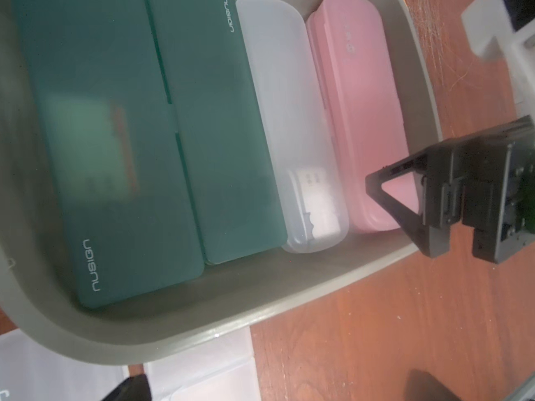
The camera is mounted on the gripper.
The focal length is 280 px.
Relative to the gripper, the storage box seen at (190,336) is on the left.
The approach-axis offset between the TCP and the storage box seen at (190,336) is 4 centimeters.
